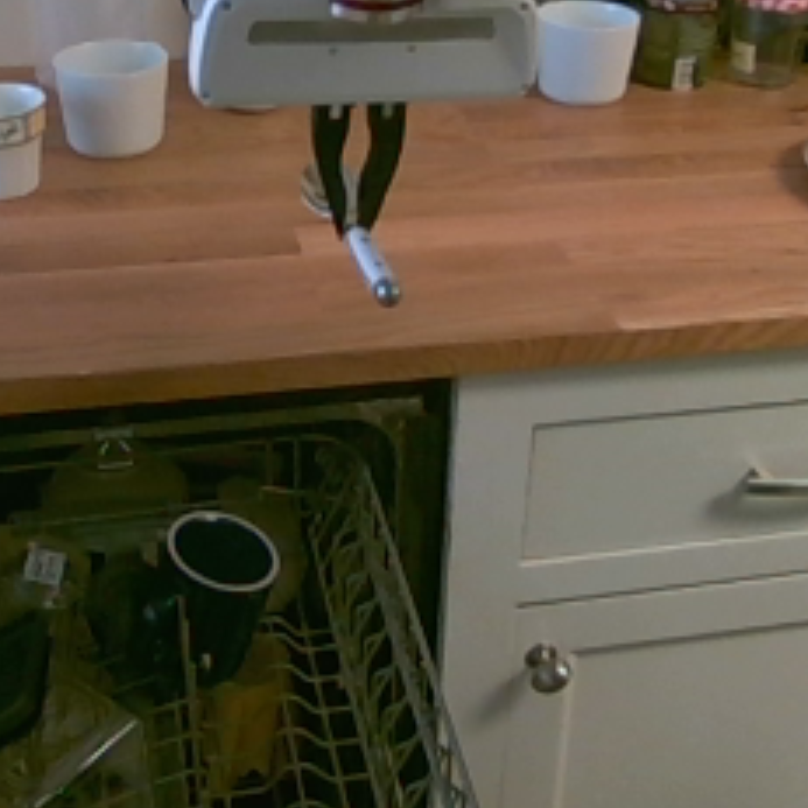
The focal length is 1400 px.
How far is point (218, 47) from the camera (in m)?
0.770
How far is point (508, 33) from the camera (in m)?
0.788
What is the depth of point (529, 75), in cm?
80.4
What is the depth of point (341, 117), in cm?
81.2
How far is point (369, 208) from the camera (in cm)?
85.0
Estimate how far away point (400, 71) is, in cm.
79.3
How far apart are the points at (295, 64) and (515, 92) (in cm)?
13.2
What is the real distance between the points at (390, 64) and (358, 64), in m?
0.018
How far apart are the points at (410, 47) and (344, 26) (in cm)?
4.0
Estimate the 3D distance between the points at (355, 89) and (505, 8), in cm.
9.5
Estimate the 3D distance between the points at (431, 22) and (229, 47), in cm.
11.5
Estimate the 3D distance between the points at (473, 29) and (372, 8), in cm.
6.8
